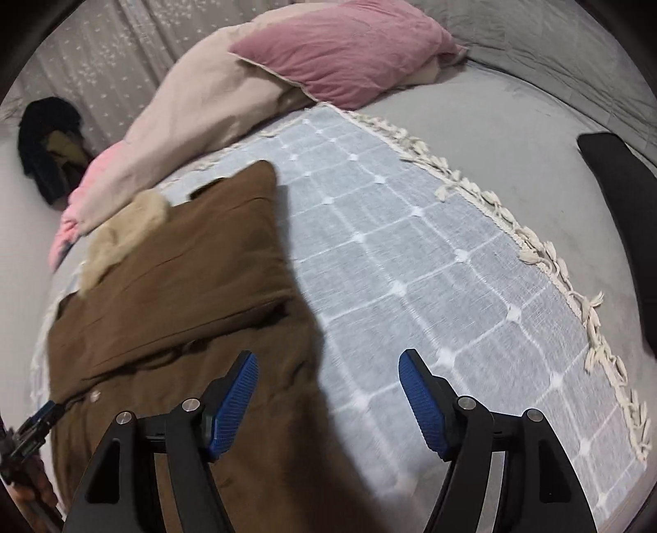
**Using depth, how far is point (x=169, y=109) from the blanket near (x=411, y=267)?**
728 millimeters

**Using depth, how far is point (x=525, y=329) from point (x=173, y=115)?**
805 millimeters

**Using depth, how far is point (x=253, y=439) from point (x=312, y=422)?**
45 millimeters

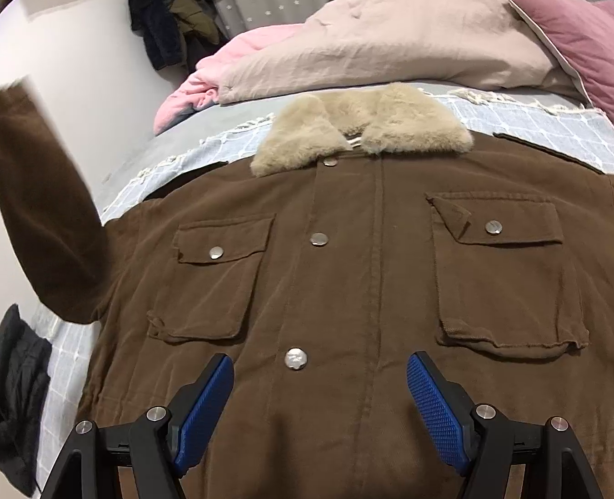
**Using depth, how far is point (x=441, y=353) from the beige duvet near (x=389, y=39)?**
530 millimeters

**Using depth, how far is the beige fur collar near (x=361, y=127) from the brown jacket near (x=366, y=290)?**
228 millimeters

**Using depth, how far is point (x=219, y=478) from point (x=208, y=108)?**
839 millimeters

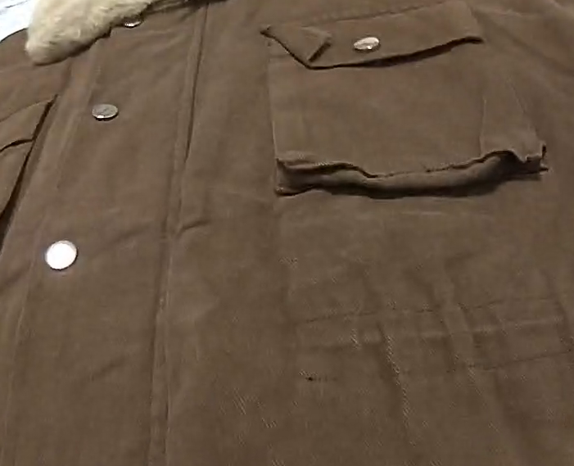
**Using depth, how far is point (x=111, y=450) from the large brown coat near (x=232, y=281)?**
76 millimeters

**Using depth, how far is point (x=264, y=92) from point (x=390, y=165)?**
81 millimeters

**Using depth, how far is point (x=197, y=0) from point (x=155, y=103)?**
120 millimeters

